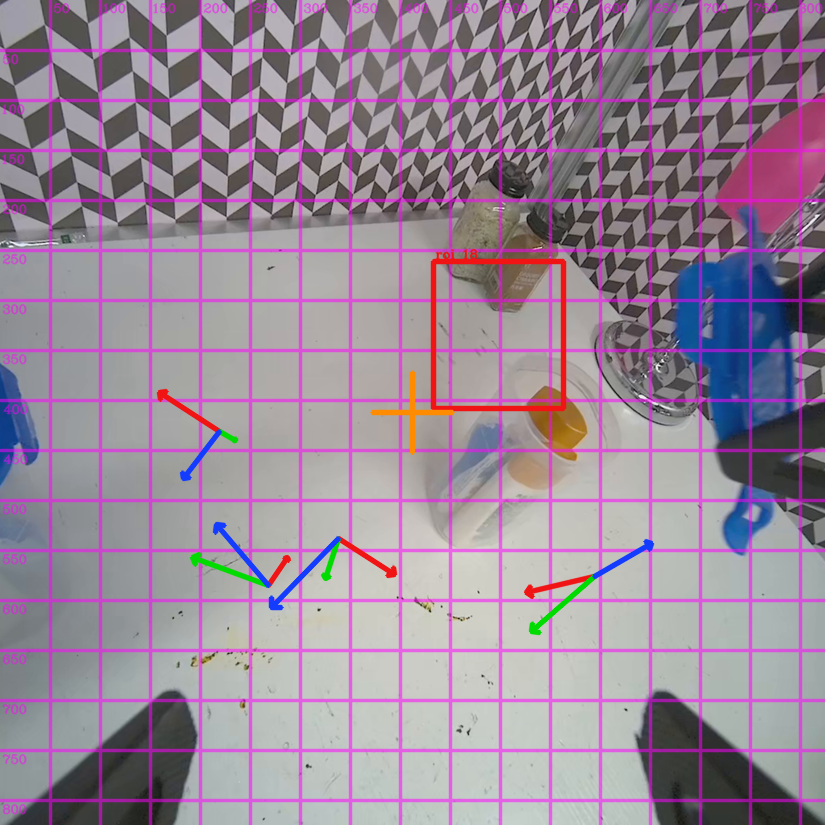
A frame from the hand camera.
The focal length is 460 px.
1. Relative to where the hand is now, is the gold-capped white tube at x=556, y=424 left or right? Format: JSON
{"value": "right"}
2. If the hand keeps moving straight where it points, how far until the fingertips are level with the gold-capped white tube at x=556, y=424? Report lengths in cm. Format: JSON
{"value_cm": 20.7}
